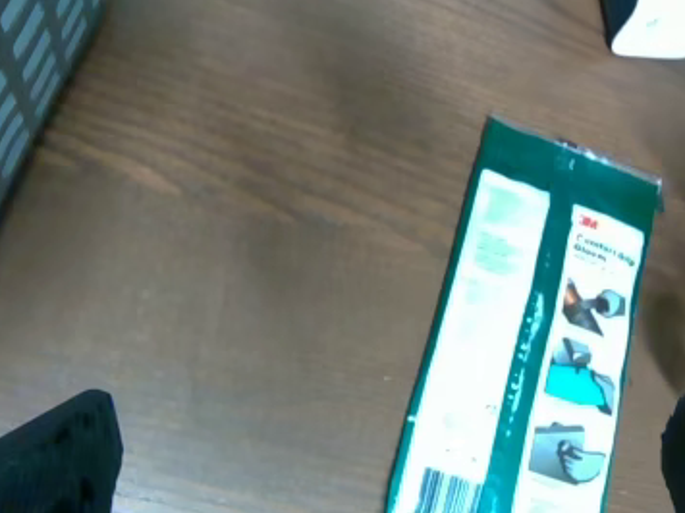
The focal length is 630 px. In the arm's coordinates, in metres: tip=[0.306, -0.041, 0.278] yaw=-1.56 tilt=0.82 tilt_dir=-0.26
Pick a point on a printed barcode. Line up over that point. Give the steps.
Printed barcode: at (446, 506)
Where the gripper would land: (248, 419)
Offset right in the image ≈ 0.115 m
Offset up in the image ≈ -0.047 m
Image right, in the arm's axes = (cos(yaw), sin(yaw)) = (cos(-1.56), sin(-1.56)) = (0.011, -1.000)
Image up, in the arm's axes = (-sin(yaw), cos(yaw)) = (1.000, 0.011)
Move = offset right · image right + offset up · image up = 0.115 · (0.011, -1.000) + (-0.047) · (1.000, 0.011) = (-0.046, -0.116) m
New position = tip + move = (0.306, -0.041) + (-0.046, -0.116) = (0.260, -0.157) m
Length of the move = √((-0.046)² + (-0.116)²) = 0.125 m
Lined up to begin with (within 0.02 m)? 0.125 ≥ 0.02, so no
